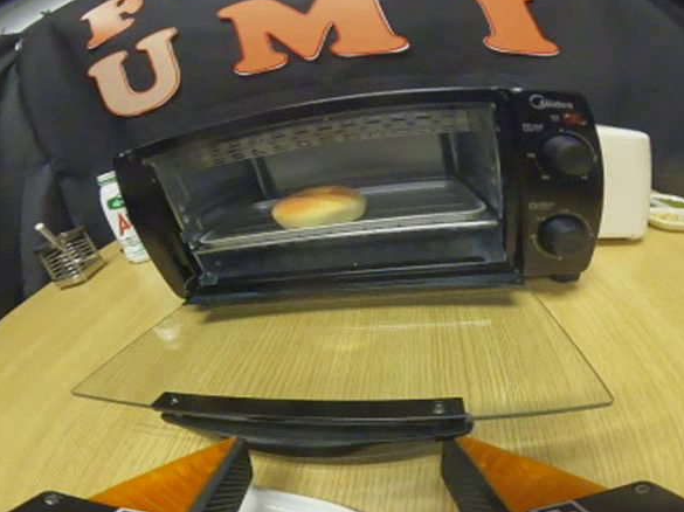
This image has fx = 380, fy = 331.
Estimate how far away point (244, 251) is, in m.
0.32
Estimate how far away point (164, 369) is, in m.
0.30
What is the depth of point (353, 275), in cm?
29.9
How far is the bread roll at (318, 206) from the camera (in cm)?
32.9
